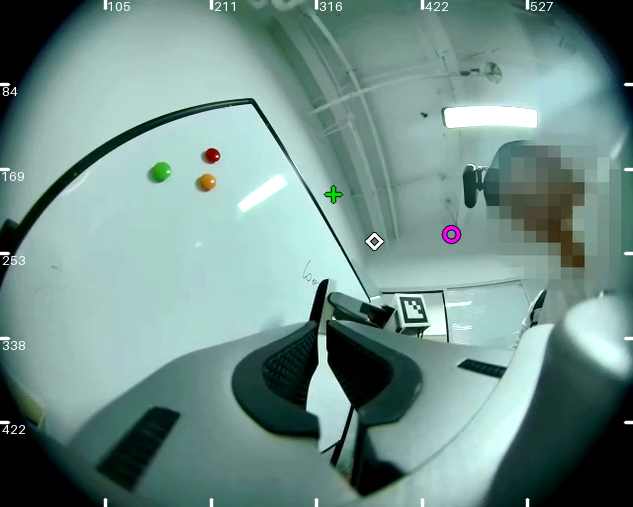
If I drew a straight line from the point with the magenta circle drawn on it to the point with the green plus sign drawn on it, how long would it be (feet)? 7.8ft
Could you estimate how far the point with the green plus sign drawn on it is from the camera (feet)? 5.4ft
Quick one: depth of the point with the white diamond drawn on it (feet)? 9.6ft
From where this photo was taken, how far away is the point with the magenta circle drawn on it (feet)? 7.2ft
